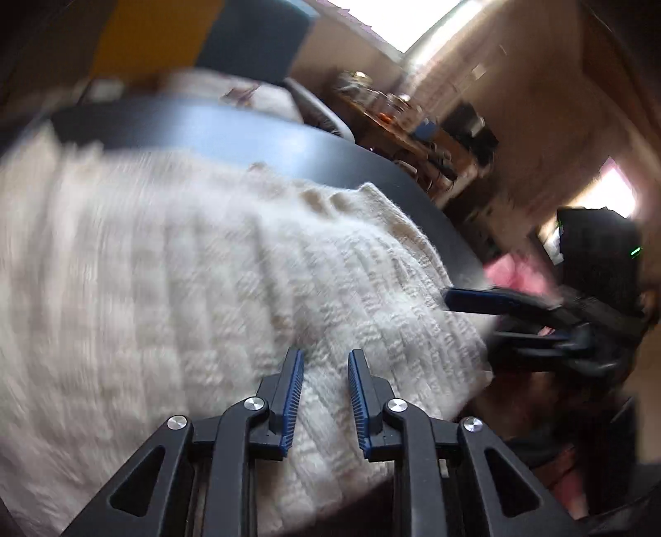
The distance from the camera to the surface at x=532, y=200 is 197 cm.
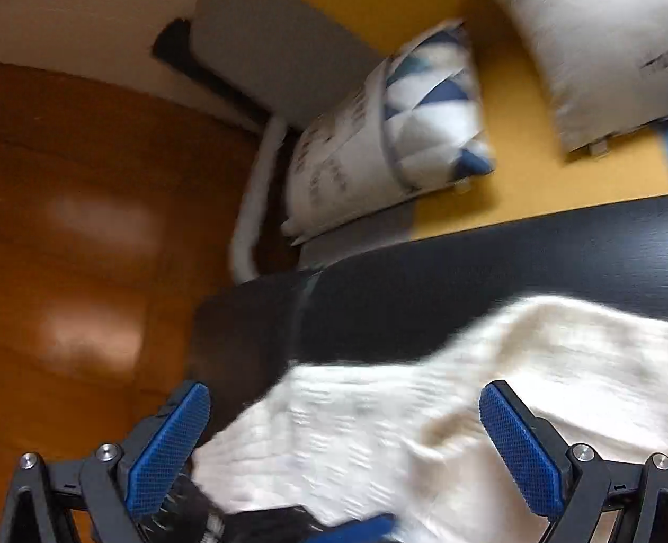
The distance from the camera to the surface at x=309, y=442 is 20 cm.
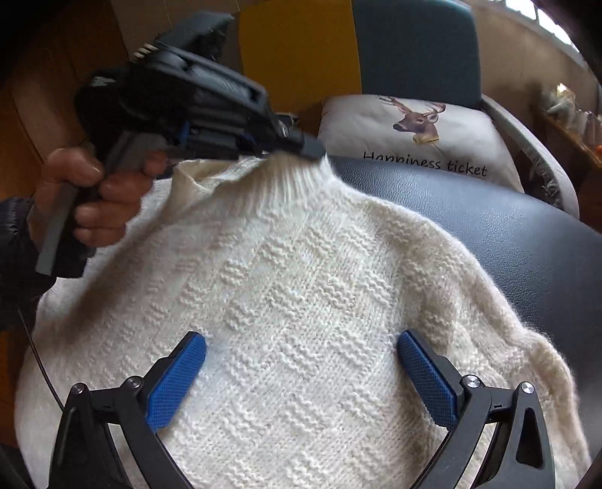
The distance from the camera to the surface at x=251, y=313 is 12 cm.
